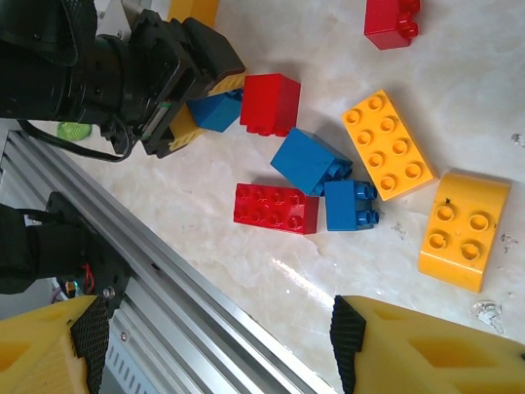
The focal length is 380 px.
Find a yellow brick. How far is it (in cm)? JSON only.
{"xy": [398, 170], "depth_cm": 22.9}
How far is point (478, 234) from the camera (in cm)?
20.0
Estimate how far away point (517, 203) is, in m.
0.206
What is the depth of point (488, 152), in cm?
21.6
